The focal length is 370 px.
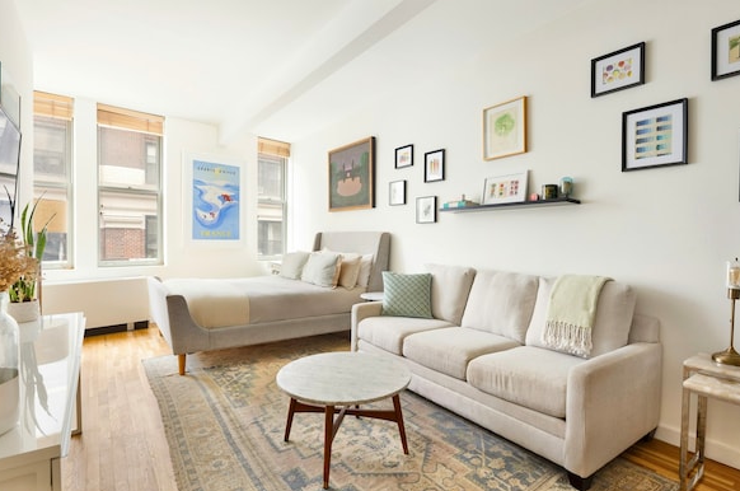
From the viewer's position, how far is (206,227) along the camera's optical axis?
4952 millimetres

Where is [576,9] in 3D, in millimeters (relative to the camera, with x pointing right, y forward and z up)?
(1327, 2382, 1512)

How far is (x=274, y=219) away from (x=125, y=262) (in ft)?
6.62

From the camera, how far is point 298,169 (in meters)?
5.58

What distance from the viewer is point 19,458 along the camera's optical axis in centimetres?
75

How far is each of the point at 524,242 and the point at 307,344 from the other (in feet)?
7.62

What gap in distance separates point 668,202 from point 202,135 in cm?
500

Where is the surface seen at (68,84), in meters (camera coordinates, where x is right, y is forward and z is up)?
(-3.03, 3.75, 1.61)

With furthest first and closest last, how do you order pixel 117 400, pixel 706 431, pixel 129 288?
pixel 129 288
pixel 117 400
pixel 706 431

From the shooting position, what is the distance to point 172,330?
9.33 ft

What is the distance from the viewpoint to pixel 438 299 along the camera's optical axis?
3.01m

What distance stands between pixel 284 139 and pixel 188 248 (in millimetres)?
2100

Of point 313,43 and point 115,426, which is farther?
point 313,43

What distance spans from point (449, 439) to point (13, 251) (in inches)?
78.6

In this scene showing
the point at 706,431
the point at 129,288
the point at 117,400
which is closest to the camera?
the point at 706,431

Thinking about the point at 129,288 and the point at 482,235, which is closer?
the point at 482,235

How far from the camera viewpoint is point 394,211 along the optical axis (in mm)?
3889

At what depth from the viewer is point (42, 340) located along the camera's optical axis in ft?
5.70

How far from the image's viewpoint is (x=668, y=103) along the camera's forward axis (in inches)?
78.4

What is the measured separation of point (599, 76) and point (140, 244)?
16.3 feet

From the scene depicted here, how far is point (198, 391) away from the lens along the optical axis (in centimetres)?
262

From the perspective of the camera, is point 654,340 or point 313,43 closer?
point 654,340

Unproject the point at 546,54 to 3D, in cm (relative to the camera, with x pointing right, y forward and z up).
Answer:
(121, 255, 131)
